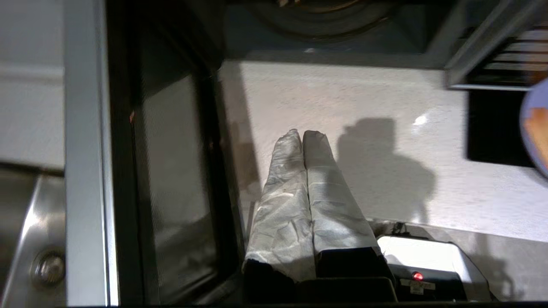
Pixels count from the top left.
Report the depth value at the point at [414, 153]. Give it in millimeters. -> 414 millimeters
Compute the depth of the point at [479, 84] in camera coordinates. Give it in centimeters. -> 37.5 centimeters
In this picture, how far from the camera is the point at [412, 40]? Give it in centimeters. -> 38.3 centimeters
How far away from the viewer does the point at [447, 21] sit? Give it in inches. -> 12.4 inches
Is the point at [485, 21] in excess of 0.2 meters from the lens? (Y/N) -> Y
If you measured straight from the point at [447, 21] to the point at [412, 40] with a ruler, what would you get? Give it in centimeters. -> 6.8 centimeters
